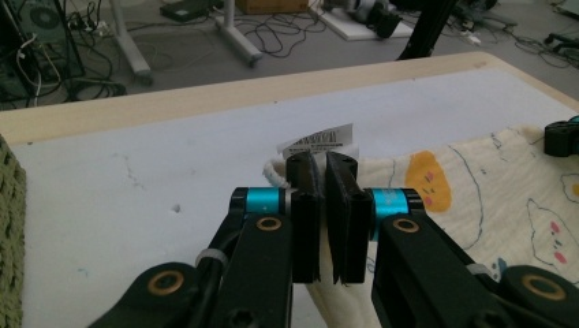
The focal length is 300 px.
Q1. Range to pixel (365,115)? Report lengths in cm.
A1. 30.8 centimetres.

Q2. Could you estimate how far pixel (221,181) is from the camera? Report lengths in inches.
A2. 8.6 inches.

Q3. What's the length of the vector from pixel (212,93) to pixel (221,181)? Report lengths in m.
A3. 0.137 metres.

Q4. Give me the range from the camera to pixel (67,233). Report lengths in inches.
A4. 6.8 inches.

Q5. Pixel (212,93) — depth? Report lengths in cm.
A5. 31.8 centimetres.

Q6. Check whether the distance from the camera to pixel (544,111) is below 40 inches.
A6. Yes.

